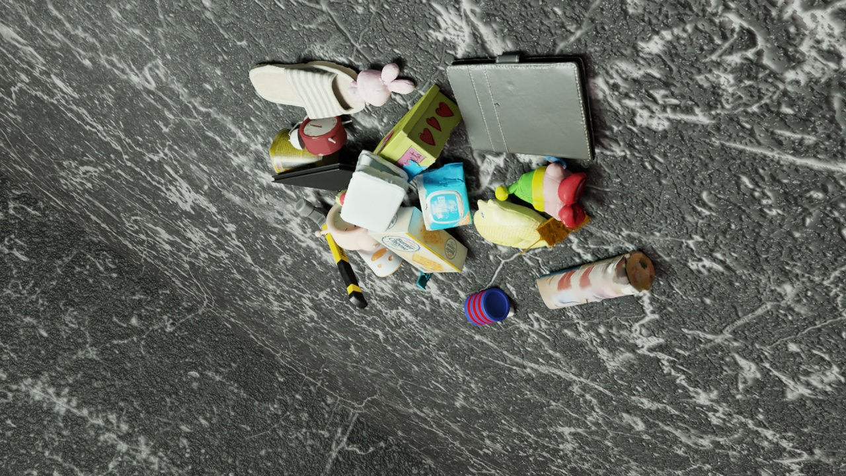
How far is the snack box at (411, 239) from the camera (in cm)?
124.1
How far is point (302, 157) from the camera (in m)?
1.192
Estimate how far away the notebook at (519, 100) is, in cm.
89.3
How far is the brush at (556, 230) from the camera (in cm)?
103.1
